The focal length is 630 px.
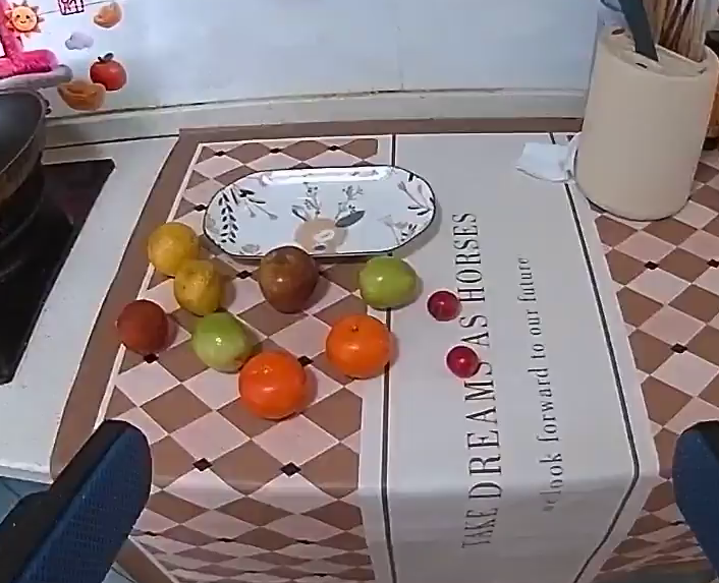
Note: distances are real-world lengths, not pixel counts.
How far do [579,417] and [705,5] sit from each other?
597 mm

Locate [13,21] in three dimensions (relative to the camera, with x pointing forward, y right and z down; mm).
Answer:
(801, -543, -400)

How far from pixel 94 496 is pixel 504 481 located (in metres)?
0.486

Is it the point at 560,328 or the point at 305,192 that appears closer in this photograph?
the point at 560,328

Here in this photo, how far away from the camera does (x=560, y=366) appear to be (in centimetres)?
60.2

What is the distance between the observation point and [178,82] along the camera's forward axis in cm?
88.7

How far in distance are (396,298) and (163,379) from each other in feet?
0.849

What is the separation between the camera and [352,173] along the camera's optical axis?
0.798 meters

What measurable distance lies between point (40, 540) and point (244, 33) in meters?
0.852

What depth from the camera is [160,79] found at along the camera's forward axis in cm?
88.5

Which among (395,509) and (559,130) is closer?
(395,509)

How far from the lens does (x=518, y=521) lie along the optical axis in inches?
22.38

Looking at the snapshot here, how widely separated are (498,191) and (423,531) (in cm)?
43.2

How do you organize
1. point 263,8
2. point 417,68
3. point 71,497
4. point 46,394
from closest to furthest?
point 71,497, point 46,394, point 263,8, point 417,68

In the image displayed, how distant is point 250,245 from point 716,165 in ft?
2.143

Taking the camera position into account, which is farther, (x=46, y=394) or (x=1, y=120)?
(x=1, y=120)

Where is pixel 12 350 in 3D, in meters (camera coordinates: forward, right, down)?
(0.668, -0.413, 0.076)

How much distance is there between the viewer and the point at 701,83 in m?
0.588

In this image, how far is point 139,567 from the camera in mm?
716

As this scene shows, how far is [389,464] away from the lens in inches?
21.69

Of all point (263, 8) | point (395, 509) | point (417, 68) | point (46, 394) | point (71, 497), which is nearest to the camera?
point (71, 497)

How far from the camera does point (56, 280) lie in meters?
0.747

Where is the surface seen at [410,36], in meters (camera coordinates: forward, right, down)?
(0.819, 0.068, -0.352)
